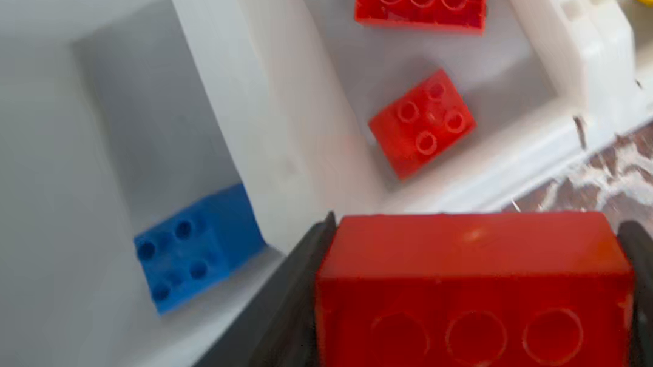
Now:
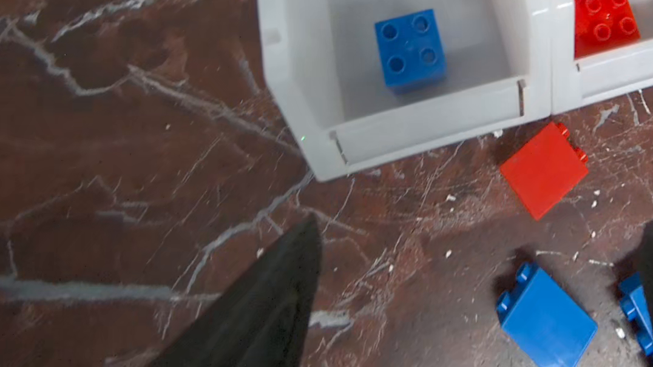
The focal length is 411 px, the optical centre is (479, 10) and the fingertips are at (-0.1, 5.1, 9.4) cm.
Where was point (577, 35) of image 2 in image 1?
[391, 159]
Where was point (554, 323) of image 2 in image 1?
out of view
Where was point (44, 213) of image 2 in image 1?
out of view
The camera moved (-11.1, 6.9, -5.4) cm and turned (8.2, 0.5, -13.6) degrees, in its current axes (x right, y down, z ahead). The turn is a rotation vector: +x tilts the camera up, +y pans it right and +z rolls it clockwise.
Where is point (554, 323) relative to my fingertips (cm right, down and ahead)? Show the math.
In image 1: out of view, so can't triangulate
Estimated depth ≈ 20.1 cm
Right of the camera ≈ 3.7 cm
Down from the camera ≈ 14.3 cm
Offset = (right, down, depth) − fingertips = (3.7, 14.3, 20.1) − (-0.1, 5.1, 9.4) = (3.8, 9.2, 10.7) cm
Between the fingers? no
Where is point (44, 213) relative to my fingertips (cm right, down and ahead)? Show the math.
In image 1: out of view, so can't triangulate
Estimated depth ≈ 21.3 cm
Right of the camera ≈ -22.7 cm
Down from the camera ≈ 9.9 cm
Offset = (right, down, depth) − fingertips = (-22.7, 9.9, 21.3) − (-0.1, 5.1, 9.4) = (-22.6, 4.8, 11.9) cm
Between the fingers? no
